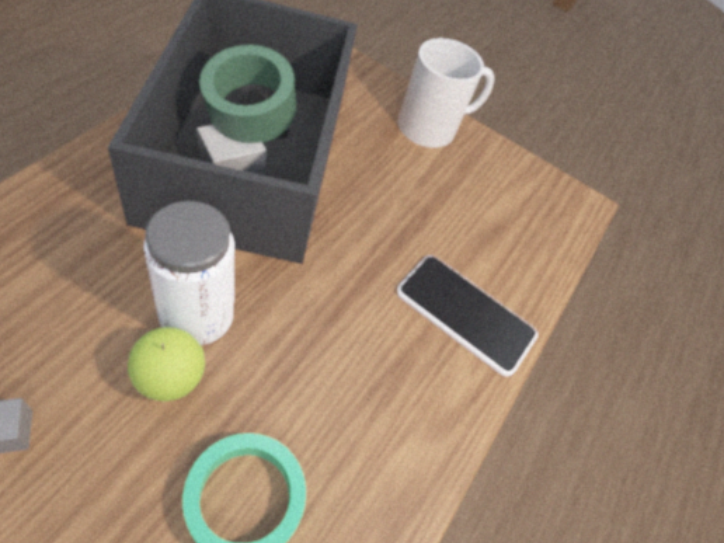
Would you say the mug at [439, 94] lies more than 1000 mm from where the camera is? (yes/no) No
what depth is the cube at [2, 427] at 448 mm
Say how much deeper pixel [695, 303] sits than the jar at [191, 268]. 1310 mm
